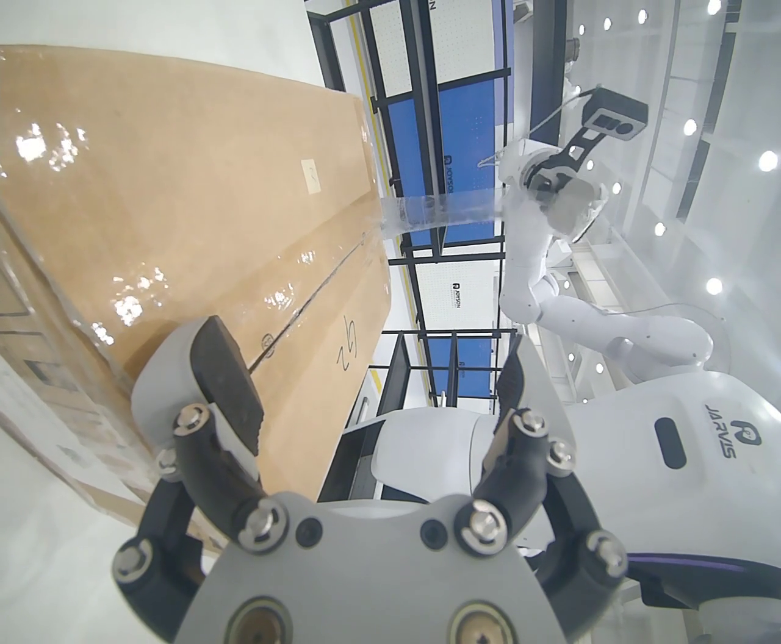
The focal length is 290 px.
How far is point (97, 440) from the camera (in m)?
0.11
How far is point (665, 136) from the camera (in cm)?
319.5
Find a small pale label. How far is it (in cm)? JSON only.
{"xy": [312, 177], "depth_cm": 18.9}
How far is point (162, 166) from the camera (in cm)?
9.5
